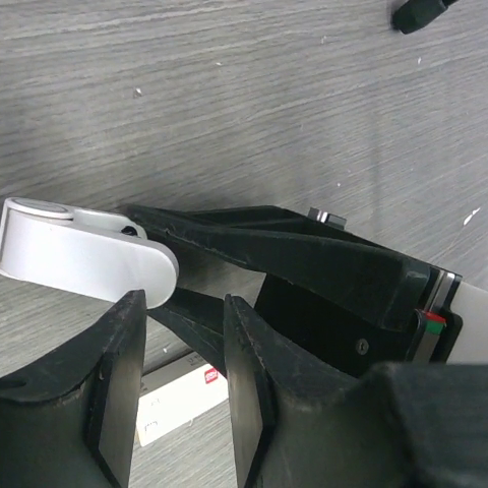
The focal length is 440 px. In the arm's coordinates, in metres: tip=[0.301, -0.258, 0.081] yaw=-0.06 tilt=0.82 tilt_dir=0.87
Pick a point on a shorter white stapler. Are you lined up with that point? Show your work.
Shorter white stapler: pixel (74, 249)
Where the gripper would land, going straight down: (148, 280)
Offset right in the picture ≈ -0.023 m
Offset up in the picture ≈ 0.013 m
Picture right, in the arm's axes = (cos(yaw), sin(yaw)) = (cos(-0.06), sin(-0.06)) = (0.998, -0.060)
Picture up, in the arm's axes = (-sin(yaw), cos(yaw)) = (0.060, 0.998)
Move = offset right * picture right + offset up * picture up = -0.023 * (0.998, -0.060) + 0.013 * (0.060, 0.998) = (-0.022, 0.014) m
Target = tip + move = (0.301, -0.258) + (-0.022, 0.014) = (0.279, -0.244) m
Length of the move = sqrt((-0.022)^2 + 0.014^2) = 0.026 m
Lined up (within 0.02 m)? 0.026 >= 0.02, so no
